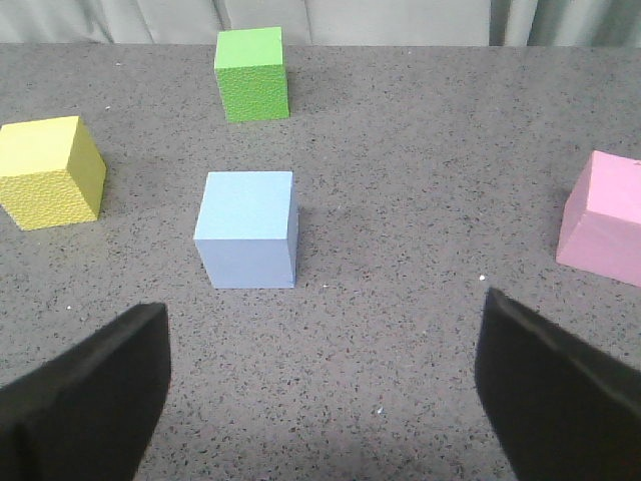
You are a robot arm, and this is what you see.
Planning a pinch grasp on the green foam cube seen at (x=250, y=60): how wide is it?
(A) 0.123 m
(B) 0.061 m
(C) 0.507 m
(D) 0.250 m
(B) 0.061 m

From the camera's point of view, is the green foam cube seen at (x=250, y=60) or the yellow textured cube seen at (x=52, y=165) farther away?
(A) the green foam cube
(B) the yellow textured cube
(A) the green foam cube

